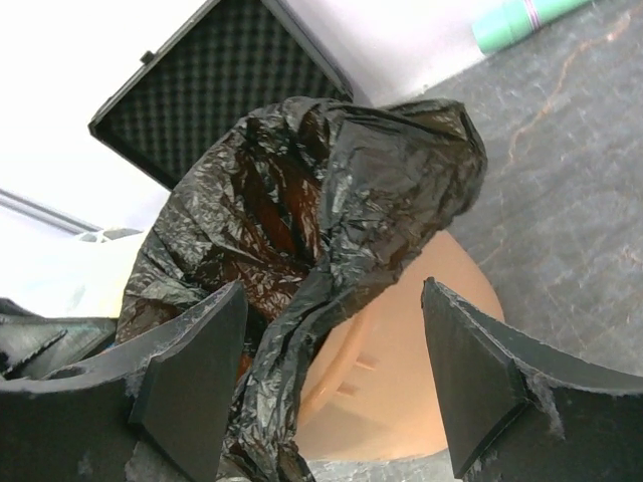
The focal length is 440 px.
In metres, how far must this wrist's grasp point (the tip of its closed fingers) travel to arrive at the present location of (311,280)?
0.073

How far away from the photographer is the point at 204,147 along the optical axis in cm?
64.2

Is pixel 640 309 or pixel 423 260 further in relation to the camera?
pixel 640 309

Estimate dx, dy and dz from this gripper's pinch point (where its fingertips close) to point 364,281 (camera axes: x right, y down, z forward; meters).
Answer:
(0.015, 0.001, 0.049)

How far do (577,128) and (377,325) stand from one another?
0.342 meters

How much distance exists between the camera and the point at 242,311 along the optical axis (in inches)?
5.64

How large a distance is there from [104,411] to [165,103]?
0.591m

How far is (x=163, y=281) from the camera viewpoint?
1.122 ft

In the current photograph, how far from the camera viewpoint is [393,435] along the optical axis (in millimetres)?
277

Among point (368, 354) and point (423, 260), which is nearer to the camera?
point (368, 354)

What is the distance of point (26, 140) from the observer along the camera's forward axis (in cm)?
74.2

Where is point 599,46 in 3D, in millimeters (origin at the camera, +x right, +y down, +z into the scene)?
(291, -204, 440)

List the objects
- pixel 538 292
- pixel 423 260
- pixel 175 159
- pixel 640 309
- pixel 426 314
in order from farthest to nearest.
pixel 175 159
pixel 538 292
pixel 640 309
pixel 423 260
pixel 426 314

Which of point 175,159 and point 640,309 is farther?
point 175,159

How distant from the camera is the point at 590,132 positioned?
40.9 cm

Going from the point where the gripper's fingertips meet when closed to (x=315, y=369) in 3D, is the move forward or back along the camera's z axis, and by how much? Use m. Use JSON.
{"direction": "forward", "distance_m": 0.059}

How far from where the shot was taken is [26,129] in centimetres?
72.0

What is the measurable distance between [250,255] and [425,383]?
16.4 centimetres

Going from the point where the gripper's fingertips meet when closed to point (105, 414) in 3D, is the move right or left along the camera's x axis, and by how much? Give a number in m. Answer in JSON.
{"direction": "left", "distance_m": 0.035}

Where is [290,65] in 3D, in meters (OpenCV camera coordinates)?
(-0.037, -0.217, 0.539)

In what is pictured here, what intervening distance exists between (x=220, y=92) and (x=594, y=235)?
1.515 ft

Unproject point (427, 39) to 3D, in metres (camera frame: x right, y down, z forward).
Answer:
(0.136, -0.257, 0.548)

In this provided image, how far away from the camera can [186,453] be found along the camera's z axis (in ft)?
0.305

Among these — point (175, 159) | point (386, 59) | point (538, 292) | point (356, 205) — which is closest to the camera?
point (356, 205)

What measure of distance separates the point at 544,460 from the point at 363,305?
141 millimetres

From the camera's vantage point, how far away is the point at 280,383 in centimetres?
19.5

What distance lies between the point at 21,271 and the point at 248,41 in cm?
68.9
